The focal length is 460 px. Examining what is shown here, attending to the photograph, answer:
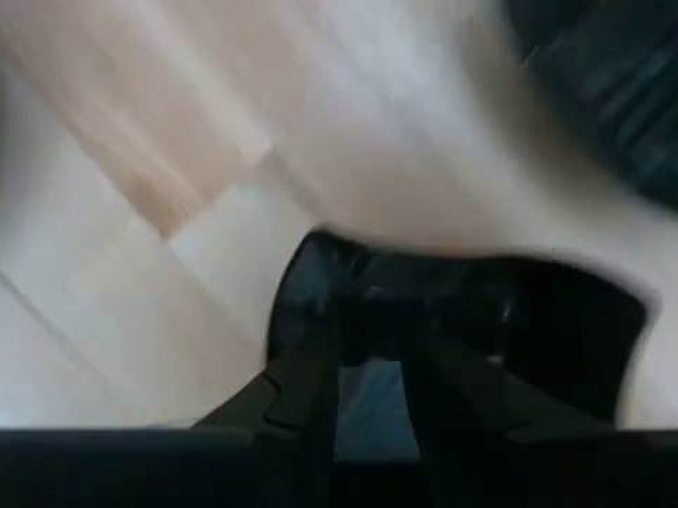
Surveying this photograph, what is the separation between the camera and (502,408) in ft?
0.212

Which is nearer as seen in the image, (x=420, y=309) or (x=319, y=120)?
(x=420, y=309)

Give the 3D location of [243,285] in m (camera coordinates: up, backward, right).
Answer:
(-0.009, -0.136, -0.029)

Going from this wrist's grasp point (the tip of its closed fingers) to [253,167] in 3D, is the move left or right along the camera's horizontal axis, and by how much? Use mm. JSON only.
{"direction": "left", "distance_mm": 32}

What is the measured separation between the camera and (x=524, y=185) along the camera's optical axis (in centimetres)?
13.7

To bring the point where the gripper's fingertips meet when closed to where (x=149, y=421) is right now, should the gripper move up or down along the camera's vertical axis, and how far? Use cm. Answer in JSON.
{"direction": "down", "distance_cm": 3.2}

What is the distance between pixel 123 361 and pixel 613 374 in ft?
0.437

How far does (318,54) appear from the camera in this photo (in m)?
0.133

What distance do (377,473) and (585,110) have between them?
0.115 metres

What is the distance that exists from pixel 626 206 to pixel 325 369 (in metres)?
0.111

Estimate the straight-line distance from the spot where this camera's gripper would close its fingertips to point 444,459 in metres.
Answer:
0.036

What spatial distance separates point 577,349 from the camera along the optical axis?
11.1cm

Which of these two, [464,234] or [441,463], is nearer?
[441,463]

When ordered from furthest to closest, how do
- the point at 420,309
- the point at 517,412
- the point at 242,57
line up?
the point at 242,57
the point at 420,309
the point at 517,412

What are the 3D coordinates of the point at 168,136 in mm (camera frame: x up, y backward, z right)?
(35, -133, -50)

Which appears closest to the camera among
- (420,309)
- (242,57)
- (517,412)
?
(517,412)

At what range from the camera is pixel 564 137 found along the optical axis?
13.6 centimetres

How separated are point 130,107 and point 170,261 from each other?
0.153 feet

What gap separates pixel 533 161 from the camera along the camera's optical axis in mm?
136

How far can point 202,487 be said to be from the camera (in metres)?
0.036

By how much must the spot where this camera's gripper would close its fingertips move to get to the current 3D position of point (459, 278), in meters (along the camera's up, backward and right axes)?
(0.013, -0.001, 0.021)

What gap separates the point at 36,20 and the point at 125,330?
0.095 m

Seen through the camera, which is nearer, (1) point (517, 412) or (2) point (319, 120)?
(1) point (517, 412)

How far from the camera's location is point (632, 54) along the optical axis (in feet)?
0.364

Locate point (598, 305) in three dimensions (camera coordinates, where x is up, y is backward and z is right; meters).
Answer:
(-0.012, -0.110, 0.061)

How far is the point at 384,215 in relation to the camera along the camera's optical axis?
13.6 centimetres

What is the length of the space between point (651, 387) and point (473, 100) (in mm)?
102
